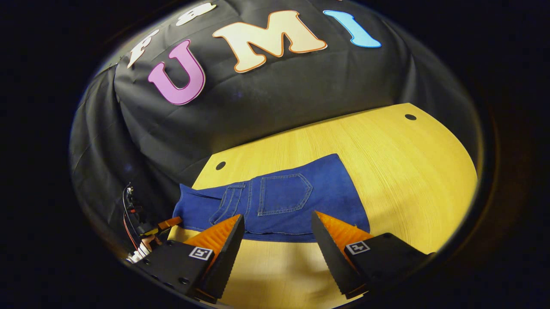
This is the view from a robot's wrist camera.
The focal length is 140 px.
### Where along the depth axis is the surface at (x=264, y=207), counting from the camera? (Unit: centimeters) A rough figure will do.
30

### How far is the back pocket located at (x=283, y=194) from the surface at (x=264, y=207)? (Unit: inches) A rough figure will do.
2

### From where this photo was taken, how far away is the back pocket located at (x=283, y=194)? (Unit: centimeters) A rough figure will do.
31

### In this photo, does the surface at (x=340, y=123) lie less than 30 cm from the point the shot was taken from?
No

